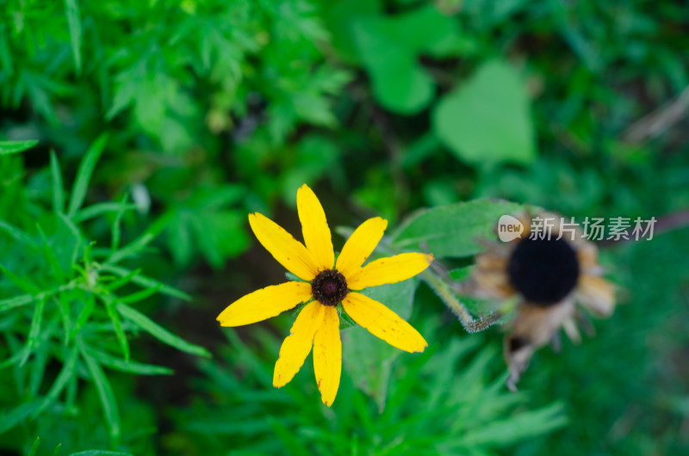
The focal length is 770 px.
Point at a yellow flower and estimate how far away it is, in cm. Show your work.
Pixel: (326, 292)
Edge pixels: (314, 194), (323, 401)
Size in pixels = sqrt((323 - 314)^2 + (401 - 194)^2) = 207 px
True size ≈ 4.1 cm
Depth = focal length * true size / size in pixels = 770 * 4.1 / 207 = 15.3 cm
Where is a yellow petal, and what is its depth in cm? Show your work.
Pixel: (328, 356)
Edge pixels: (327, 405), (329, 305)
Size in pixels = sqrt((329 - 327)^2 + (405 - 305)^2) = 100 px
True size ≈ 2.0 cm
Depth = focal length * true size / size in pixels = 770 * 2.0 / 100 = 15.4 cm
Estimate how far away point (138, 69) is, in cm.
19.9
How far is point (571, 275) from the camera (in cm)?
19.9
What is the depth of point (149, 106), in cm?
20.3
